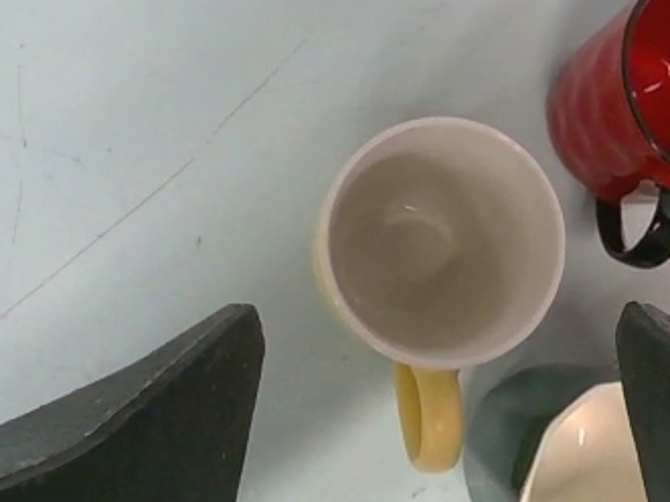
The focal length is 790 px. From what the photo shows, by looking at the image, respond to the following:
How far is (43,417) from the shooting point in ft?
0.32

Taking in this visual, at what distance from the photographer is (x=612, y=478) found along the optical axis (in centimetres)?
28.0

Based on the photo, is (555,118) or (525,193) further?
(555,118)

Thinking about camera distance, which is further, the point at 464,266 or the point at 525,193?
the point at 464,266

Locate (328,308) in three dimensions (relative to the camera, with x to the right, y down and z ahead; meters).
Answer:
(-0.002, 0.025, 0.346)

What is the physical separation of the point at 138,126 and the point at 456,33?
146 millimetres

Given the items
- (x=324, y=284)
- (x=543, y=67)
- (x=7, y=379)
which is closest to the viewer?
(x=324, y=284)

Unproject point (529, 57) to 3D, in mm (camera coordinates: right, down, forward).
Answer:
(91, -91, 361)

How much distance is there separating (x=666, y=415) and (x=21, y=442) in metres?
0.09

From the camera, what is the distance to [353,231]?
338 millimetres

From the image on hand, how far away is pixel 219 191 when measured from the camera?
0.34 metres

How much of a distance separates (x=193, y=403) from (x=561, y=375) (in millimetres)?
208

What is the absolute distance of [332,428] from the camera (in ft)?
1.13

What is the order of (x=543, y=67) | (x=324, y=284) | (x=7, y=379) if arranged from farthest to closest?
(x=543, y=67)
(x=7, y=379)
(x=324, y=284)

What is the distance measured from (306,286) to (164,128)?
8.9cm

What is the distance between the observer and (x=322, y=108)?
1.152ft

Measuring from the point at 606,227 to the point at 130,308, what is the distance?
0.20m

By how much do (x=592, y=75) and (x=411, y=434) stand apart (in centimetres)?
15.6

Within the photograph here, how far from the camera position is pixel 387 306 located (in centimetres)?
33.7

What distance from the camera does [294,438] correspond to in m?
0.34

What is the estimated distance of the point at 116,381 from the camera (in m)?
0.11

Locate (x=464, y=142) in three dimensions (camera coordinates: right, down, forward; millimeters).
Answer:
(44, -37, 265)

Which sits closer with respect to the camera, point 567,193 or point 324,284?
point 324,284
